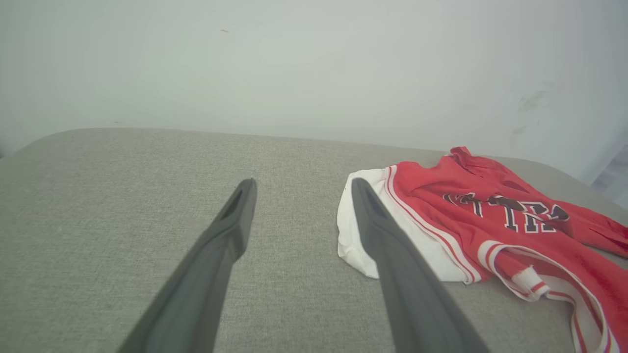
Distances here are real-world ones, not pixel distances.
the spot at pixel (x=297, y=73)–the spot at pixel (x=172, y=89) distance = 29 centimeters
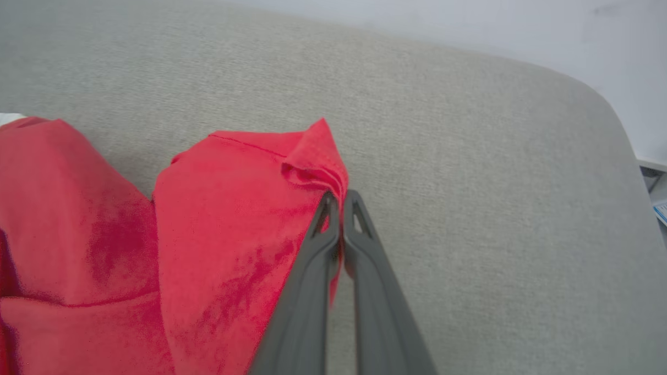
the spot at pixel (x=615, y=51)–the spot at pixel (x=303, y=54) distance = 54 centimeters
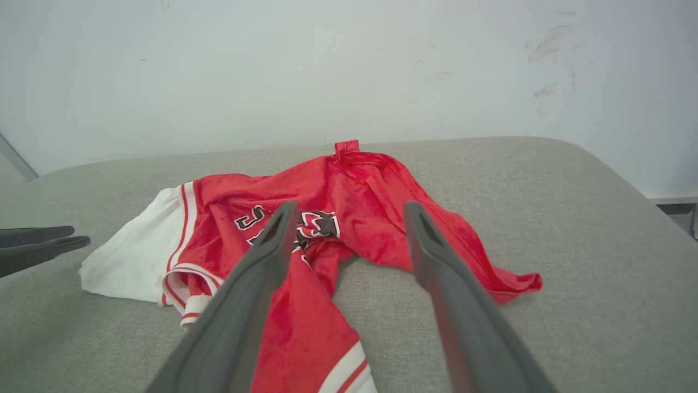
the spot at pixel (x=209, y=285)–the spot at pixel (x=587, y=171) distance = 48 centimeters
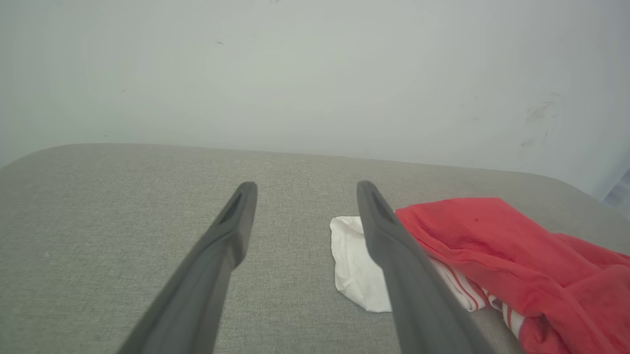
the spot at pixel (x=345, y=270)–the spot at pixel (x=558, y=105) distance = 84 centimeters
